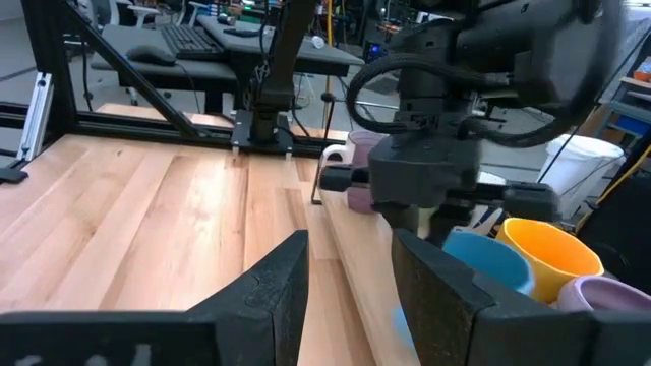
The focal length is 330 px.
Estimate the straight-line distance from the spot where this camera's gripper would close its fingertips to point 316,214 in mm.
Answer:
430

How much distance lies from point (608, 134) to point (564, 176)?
2.047 m

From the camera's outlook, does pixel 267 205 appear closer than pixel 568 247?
No

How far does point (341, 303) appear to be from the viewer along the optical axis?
1.276ft

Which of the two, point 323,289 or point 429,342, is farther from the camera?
point 323,289

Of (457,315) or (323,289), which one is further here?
(323,289)

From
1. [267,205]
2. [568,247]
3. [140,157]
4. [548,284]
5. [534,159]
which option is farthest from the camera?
[534,159]

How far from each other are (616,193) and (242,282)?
8.139 ft

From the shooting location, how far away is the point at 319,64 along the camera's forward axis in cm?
108.5

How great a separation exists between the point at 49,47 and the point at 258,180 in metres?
0.398

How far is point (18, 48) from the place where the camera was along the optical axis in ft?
9.828

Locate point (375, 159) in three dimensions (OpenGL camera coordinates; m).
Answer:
(0.034, 0.017, -0.214)

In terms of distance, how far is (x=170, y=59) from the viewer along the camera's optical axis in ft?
2.897

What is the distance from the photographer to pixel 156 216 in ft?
1.511

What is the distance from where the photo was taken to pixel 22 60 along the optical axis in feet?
9.187

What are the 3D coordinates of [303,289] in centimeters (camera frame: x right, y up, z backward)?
(-0.5, -2.8, -8.9)

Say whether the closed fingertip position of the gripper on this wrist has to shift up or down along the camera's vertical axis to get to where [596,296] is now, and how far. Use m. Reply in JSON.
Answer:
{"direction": "down", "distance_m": 0.076}

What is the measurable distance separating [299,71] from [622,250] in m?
2.076

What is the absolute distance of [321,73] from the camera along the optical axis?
1.118 meters

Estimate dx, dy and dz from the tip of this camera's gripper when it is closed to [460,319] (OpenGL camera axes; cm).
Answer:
(1.6, -0.8, 4.5)

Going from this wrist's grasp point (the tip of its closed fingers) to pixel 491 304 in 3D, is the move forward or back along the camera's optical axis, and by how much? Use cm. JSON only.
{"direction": "back", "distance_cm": 4.8}

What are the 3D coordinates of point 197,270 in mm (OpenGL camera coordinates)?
(-148, -101, -390)

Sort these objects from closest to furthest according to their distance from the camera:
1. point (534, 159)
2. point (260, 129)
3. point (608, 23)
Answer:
point (608, 23) < point (260, 129) < point (534, 159)

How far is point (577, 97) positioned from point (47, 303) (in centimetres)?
46.0

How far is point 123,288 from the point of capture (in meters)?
0.350

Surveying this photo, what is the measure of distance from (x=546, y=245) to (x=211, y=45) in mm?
1025

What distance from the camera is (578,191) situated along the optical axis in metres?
2.369
